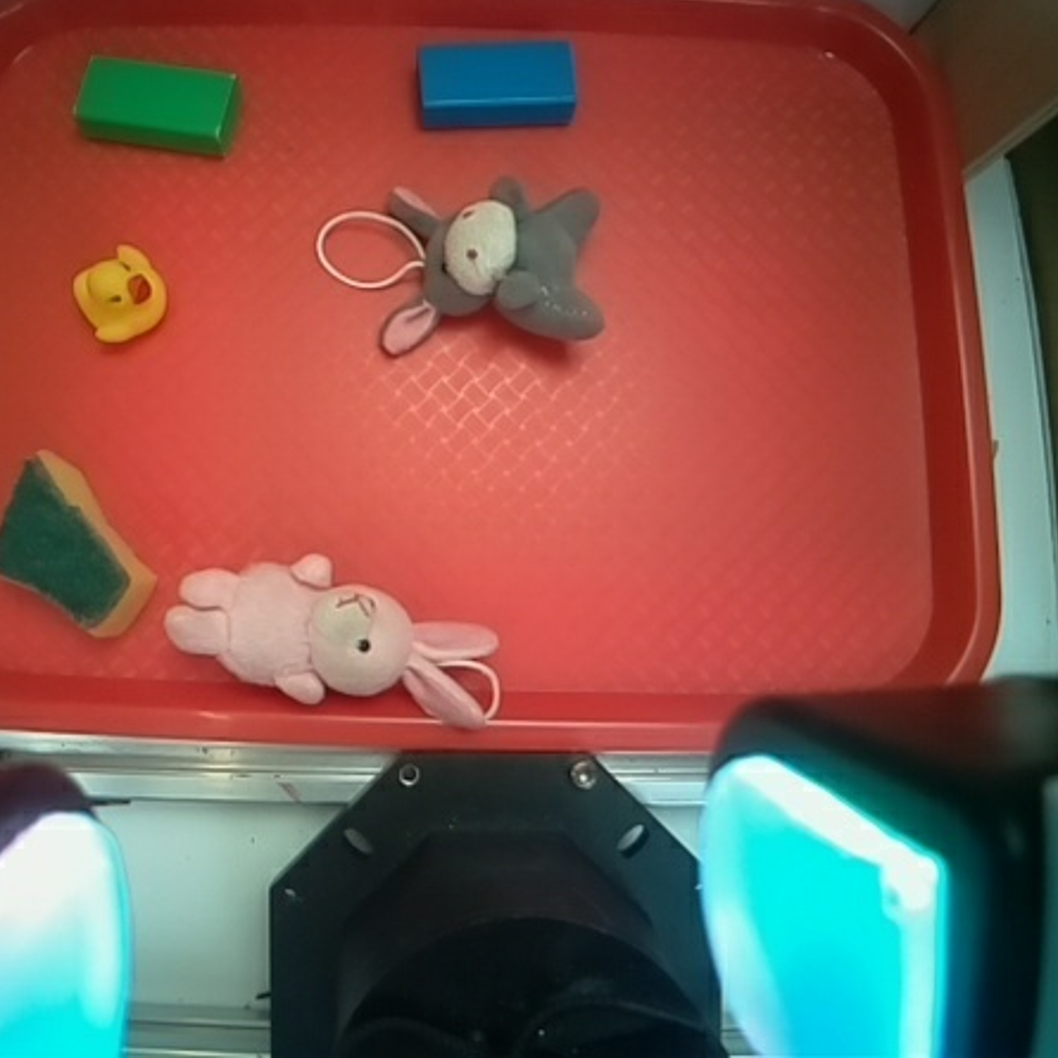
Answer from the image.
Input: If a hook dragged the duck horizontally until it lined up with the picture's centre, would it move right or left?
Output: right
Input: Would a computed width ratio of the red tray near 888,345 over the duck below one be a mistake?
Output: yes
Input: Photographed from the same distance, which would take up more pixels in the image, the green block near 153,105 or the red tray near 888,345?
Output: the red tray
